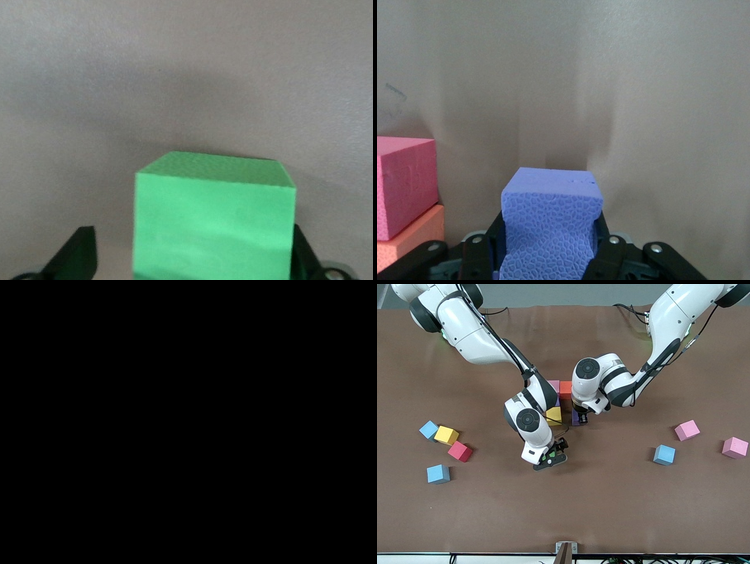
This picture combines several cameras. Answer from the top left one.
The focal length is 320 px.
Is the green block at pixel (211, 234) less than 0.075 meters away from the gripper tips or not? Yep
